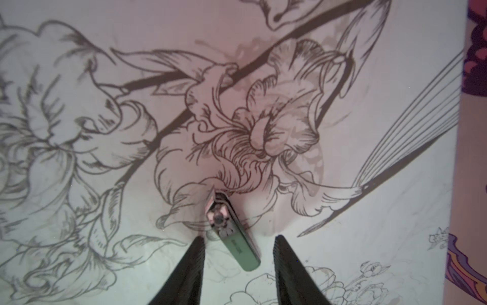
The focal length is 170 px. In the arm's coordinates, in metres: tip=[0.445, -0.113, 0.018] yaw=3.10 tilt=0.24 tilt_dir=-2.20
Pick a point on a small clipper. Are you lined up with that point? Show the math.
Small clipper: pixel (227, 227)
Spot straight below the gripper: (240, 246)
Gap right in the image ≈ -0.008 m
Gap up in the image ≈ 0.016 m
Image right, in the arm's axes = (cos(yaw), sin(yaw)) = (cos(3.10), sin(3.10)) = (-0.999, 0.042)
Image up, in the arm's axes = (-sin(yaw), cos(yaw)) = (-0.042, -0.999)
Move = gap right * image right + gap up * image up = -0.008 * (-0.999, 0.042) + 0.016 * (-0.042, -0.999) = (0.007, -0.016) m
Target = tip + move = (0.445, -0.113) + (0.007, -0.016) = (0.452, -0.129) m
Length of the move = sqrt(0.007^2 + (-0.016)^2) = 0.017 m
Lined up (within 0.02 m)? 0.017 < 0.02, so yes
